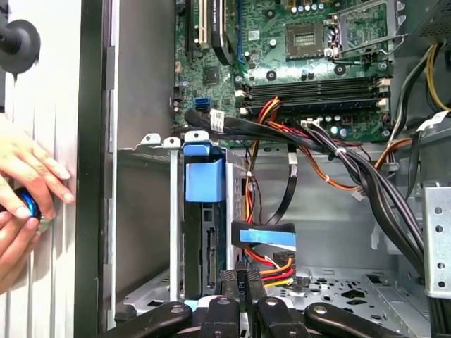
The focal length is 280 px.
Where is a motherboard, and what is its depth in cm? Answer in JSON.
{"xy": [315, 54], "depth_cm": 31.1}
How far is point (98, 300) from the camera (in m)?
0.185
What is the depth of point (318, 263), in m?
0.317
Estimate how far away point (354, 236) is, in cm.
31.0
